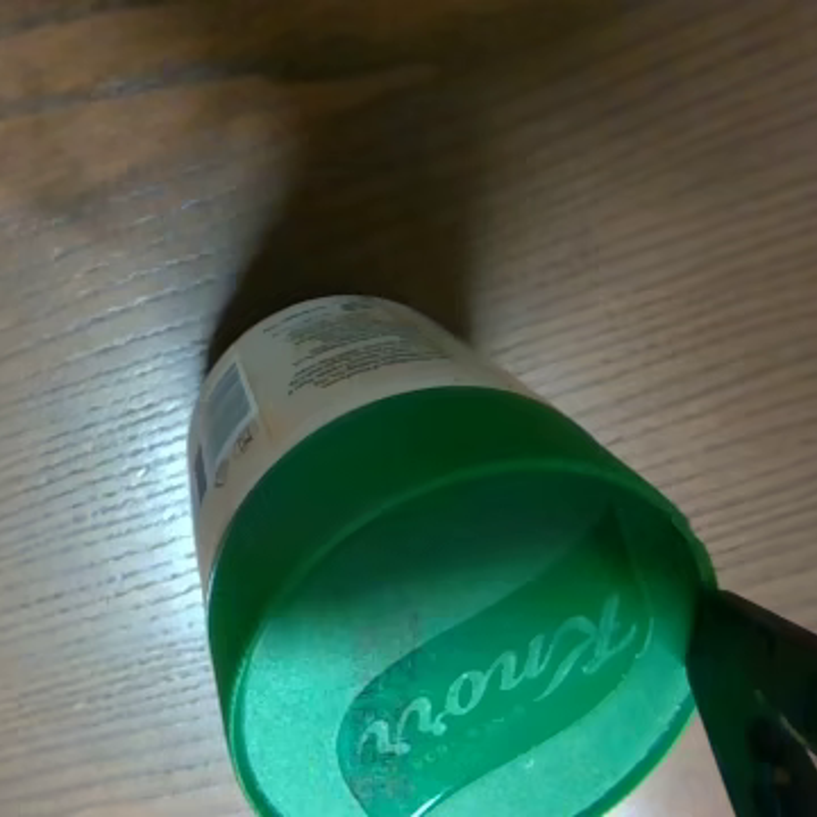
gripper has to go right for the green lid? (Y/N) Y
